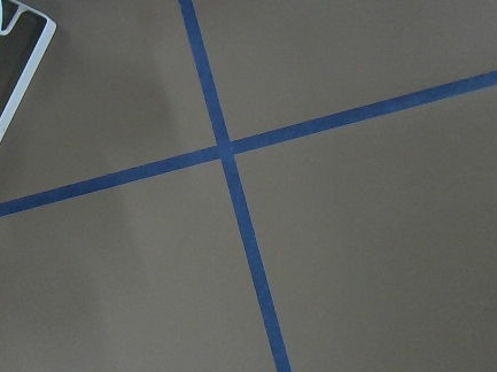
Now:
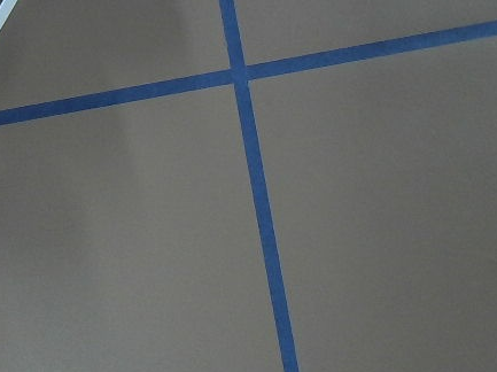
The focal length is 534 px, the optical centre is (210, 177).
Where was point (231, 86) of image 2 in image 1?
[218, 161]
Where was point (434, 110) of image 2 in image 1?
[411, 168]
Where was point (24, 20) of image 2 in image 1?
[28, 116]
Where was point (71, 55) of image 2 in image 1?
[72, 145]
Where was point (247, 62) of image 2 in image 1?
[231, 138]
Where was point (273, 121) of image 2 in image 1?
[260, 190]
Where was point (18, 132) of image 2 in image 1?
[30, 218]
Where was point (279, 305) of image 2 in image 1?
[280, 364]
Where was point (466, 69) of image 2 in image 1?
[438, 127]
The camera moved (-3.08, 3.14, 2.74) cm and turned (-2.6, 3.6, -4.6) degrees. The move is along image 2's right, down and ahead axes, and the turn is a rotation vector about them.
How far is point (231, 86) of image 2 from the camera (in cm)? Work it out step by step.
Same point in image 1: (218, 161)
Lens distortion: small
With the camera's turn undone = (218, 161) rotated by (2.6, -3.6, 4.6) degrees = (187, 136)
Shift in y = 136 − 86 = 50 px
Pixels from centre = 136 − 177 = -41 px
Depth = (focal length × move down − pixels from centre × move ahead) ÷ shift = (534 × 3.14 − (-41) × 2.74) ÷ 50 = (1676.76 − (-112.34)) ÷ 50 = 1789.1 ÷ 50 = 35.8 cm
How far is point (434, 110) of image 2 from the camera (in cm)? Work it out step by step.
Same point in image 1: (411, 168)
Lens distortion: small
With the camera's turn undone = (411, 168) rotated by (2.6, -3.6, 4.6) degrees = (375, 159)
Shift in x = 375 − 434 = -59 px
Pixels from centre = 375 − 210 = 165 px
Depth = (focal length × move right − pixels from centre × move ahead) ÷ shift = (534 × (-3.08) − 165 × 2.74) ÷ (-59) = (-1644.72 − 452.1) ÷ (-59) = -2096.82 ÷ (-59) = 35.5 cm
